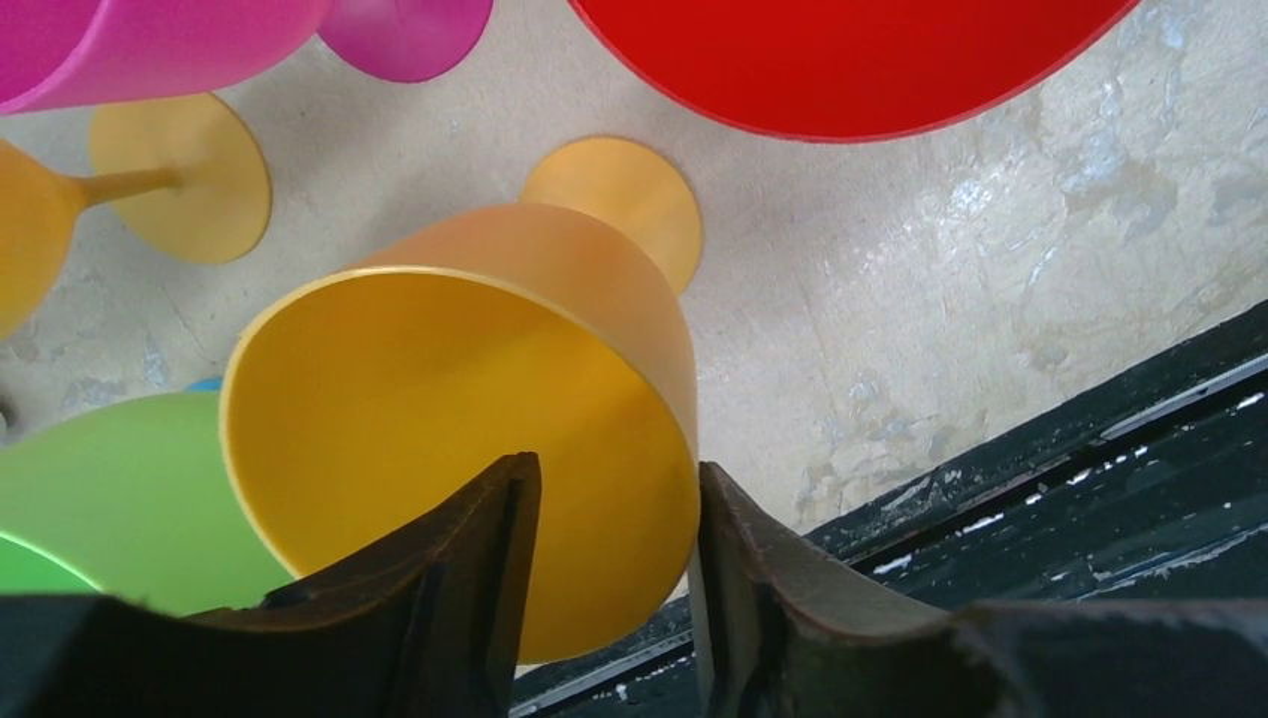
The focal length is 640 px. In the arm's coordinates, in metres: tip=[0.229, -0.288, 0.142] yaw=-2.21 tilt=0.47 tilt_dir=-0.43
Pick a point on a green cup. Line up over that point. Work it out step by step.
Green cup: at (124, 524)
Where the gripper would land: (623, 420)
Offset right in the image ≈ -0.103 m
Offset up in the image ≈ -0.007 m
Image right, in the arm's axes = (cos(yaw), sin(yaw)) = (cos(-2.21), sin(-2.21)) = (-0.597, -0.803)
Image up, in the arm's axes = (-sin(yaw), cos(yaw)) = (0.803, -0.597)
Move = offset right × image right + offset up × image up = -0.103 × (-0.597, -0.803) + (-0.007) × (0.803, -0.597) = (0.056, 0.087) m
New position = tip + move = (0.229, -0.288) + (0.056, 0.087) = (0.285, -0.201) m
Length of the move = √(0.056² + 0.087²) = 0.103 m
Lined up to begin with (within 0.02 m)? 0.103 ≥ 0.02, so no
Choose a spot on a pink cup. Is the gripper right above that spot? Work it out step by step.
Pink cup: at (94, 51)
Where the gripper would land: (623, 420)
Offset right in the image ≈ -0.065 m
Offset up in the image ≈ 0.084 m
Image right, in the arm's axes = (cos(yaw), sin(yaw)) = (cos(-2.21), sin(-2.21)) = (-0.597, -0.803)
Image up, in the arm's axes = (-sin(yaw), cos(yaw)) = (0.803, -0.597)
Move = offset right × image right + offset up × image up = -0.065 × (-0.597, -0.803) + 0.084 × (0.803, -0.597) = (0.106, 0.002) m
New position = tip + move = (0.229, -0.288) + (0.106, 0.002) = (0.335, -0.286) m
Length of the move = √(0.106² + 0.002²) = 0.106 m
Lined up (within 0.02 m)? 0.106 ≥ 0.02, so no
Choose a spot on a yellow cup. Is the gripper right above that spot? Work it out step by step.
Yellow cup: at (491, 343)
Where the gripper would land: (623, 420)
Offset right in the image ≈ -0.037 m
Offset up in the image ≈ 0.018 m
Image right, in the arm's axes = (cos(yaw), sin(yaw)) = (cos(-2.21), sin(-2.21)) = (-0.597, -0.803)
Image up, in the arm's axes = (-sin(yaw), cos(yaw)) = (0.803, -0.597)
Move = offset right × image right + offset up × image up = -0.037 × (-0.597, -0.803) + 0.018 × (0.803, -0.597) = (0.037, 0.019) m
New position = tip + move = (0.229, -0.288) + (0.037, 0.019) = (0.266, -0.269) m
Length of the move = √(0.037² + 0.019²) = 0.042 m
Lined up (within 0.02 m)? 0.042 ≥ 0.02, so no
